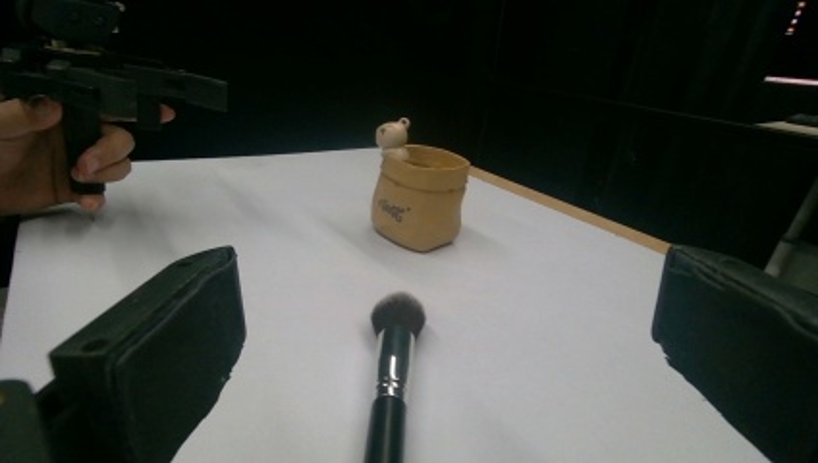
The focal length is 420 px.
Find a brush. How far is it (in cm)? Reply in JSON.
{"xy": [390, 384], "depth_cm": 20.1}
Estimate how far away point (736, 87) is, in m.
1.532
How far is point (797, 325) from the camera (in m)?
0.060
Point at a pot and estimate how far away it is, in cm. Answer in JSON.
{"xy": [417, 197], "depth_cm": 35.0}
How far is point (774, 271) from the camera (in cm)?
138.1
